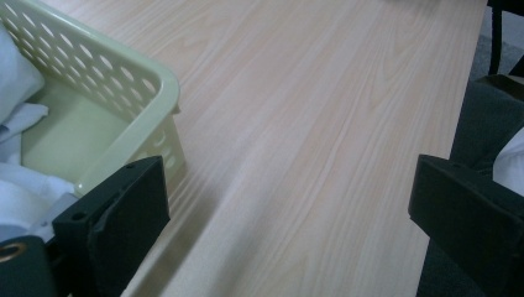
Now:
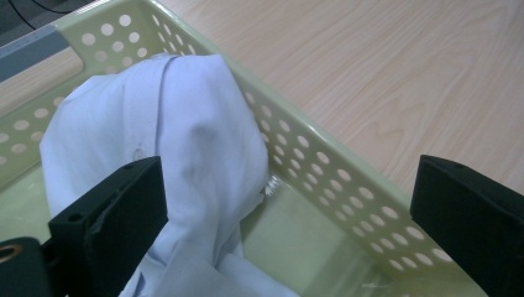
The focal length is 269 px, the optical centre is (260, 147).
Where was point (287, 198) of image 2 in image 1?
[79, 109]
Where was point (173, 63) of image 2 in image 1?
out of view
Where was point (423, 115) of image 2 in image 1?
[227, 28]
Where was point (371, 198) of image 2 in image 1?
[91, 55]
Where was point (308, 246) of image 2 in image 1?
[96, 145]
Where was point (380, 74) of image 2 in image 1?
[190, 1]
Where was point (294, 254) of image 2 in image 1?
[80, 154]
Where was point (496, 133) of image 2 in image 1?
[290, 34]
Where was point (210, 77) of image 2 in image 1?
out of view
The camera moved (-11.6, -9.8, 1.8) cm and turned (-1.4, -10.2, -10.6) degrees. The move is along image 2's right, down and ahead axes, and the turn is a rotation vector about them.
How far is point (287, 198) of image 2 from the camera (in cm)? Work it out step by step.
Match in image 1: (79, 109)
Lens distortion: small
Without the rotation = (79, 109) rotated by (1.4, 10.2, 10.6) degrees = (150, 80)
Parallax in x = 150 - 287 = -137 px
Pixels from centre = 150 - 260 = -110 px
Depth = (focal length * move right - pixels from centre * move ahead) / parallax = (269 * (-11.6) - (-110) * 1.8) / (-137) = (-3120.4 - (-198)) / (-137) = -2922.4 / (-137) = 21.3 cm
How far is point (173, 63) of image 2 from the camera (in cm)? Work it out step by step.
Match in image 1: out of view, so can't triangulate
Depth: about 15.5 cm
